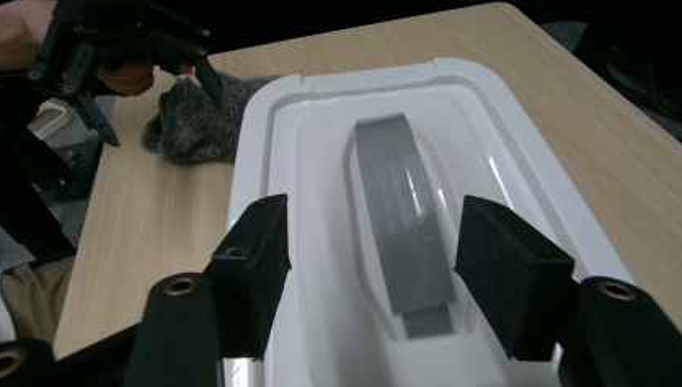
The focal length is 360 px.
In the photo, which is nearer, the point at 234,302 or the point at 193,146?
the point at 234,302

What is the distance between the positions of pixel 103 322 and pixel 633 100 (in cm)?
181.4

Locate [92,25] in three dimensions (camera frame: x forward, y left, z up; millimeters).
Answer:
(282, 200, 135)

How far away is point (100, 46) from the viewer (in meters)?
0.286

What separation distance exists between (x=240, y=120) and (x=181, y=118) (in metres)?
0.060

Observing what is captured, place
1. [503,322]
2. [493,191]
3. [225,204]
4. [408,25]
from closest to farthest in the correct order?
[503,322], [493,191], [225,204], [408,25]

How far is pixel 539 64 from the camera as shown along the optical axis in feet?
1.506

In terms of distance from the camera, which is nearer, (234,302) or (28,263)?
(234,302)

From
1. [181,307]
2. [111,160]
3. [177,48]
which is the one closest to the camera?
[181,307]

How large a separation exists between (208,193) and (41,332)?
233 millimetres

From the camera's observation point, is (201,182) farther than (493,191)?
Yes

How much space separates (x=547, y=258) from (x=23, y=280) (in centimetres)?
52.1

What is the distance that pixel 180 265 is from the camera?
31.1cm

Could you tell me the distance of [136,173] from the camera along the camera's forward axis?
38.3 centimetres

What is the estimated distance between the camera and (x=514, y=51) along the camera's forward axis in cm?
47.9

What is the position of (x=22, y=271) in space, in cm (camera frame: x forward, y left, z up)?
(40.4, 36.7, -9.0)

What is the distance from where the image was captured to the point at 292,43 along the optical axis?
0.525 metres

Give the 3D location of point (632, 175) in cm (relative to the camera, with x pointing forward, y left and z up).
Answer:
(34.0, -28.1, 1.7)

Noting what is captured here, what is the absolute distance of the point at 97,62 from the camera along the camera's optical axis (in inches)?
11.21

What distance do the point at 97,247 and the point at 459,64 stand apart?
349 millimetres

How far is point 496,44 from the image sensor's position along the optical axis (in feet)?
1.611

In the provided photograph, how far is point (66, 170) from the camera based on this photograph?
129.3 centimetres
